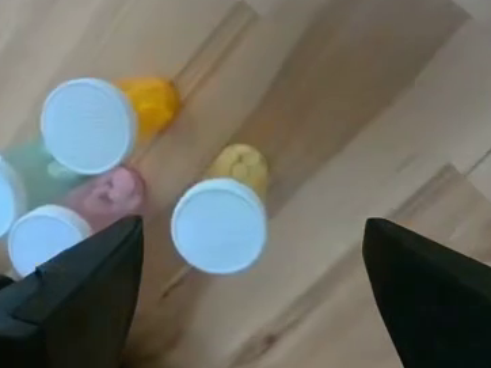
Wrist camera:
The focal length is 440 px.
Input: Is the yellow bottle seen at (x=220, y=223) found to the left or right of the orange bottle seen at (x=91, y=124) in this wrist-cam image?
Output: right
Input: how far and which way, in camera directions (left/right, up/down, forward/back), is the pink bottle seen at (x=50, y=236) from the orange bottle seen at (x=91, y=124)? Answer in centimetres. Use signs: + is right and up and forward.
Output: -1.6, -3.3, 1.0
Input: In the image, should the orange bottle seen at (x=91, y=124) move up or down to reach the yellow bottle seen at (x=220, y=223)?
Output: down
